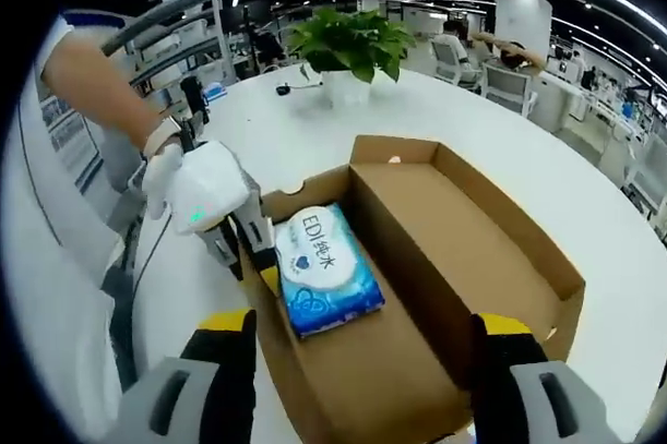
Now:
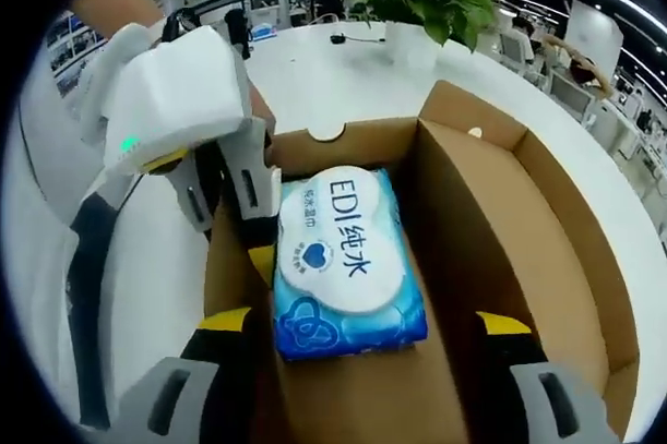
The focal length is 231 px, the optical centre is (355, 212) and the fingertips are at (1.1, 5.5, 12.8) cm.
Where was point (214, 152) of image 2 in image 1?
[230, 215]
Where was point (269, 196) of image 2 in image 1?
[268, 235]
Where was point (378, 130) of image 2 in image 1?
[325, 179]
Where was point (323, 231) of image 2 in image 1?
[304, 248]
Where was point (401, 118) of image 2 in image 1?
[338, 167]
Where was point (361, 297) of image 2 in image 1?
[333, 279]
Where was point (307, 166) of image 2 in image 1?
[286, 212]
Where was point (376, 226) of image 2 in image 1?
[334, 238]
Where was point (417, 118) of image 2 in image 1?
[348, 164]
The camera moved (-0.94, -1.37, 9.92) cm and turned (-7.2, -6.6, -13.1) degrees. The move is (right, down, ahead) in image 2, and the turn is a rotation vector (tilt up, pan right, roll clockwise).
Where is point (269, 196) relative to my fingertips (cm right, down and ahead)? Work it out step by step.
In image 1: (268, 235)
Lens distortion: too large to triangulate
Estimated depth ≈ 14.0 cm
Right of the camera ≈ -5.5 cm
Down from the camera ≈ -1.0 cm
Offset = (right, down, depth) - fingertips = (-5.5, -1.0, 14.0) - (1.1, 5.5, 12.8) = (-6.6, -6.5, 1.2) cm
Is that point where the fingertips would close? no
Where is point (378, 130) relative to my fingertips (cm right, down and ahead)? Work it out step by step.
In image 1: (325, 179)
Lens distortion: too large to triangulate
Estimated depth ≈ 17.3 cm
Right of the camera ≈ 1.8 cm
Down from the camera ≈ -6.4 cm
Offset = (right, down, depth) - fingertips = (1.8, -6.4, 17.3) - (1.1, 5.5, 12.8) = (0.7, -11.9, 4.5) cm
Is that point where the fingertips would close? no
